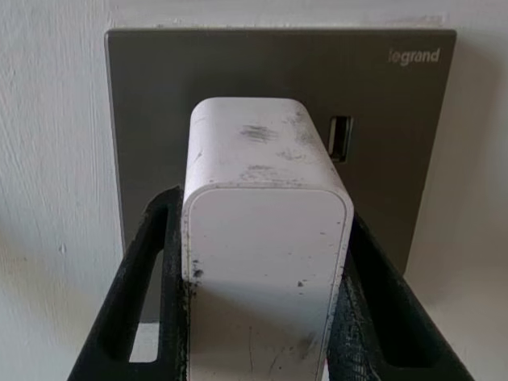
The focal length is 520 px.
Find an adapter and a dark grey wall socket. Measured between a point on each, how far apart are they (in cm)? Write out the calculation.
Adapter: pixel (264, 256), depth ≈ 9.7 cm
Dark grey wall socket: pixel (389, 110), depth ≈ 13.6 cm
Gap across the image ≈ 5.2 cm
Depth gap = 13.6 - 9.7 = 3.9 cm
Distance = √(gap across the image² + depth gap²) = √(5.2² + 3.9²) = 6.5 cm
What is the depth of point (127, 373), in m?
0.077
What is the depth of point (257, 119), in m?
0.118
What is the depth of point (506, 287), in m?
0.170
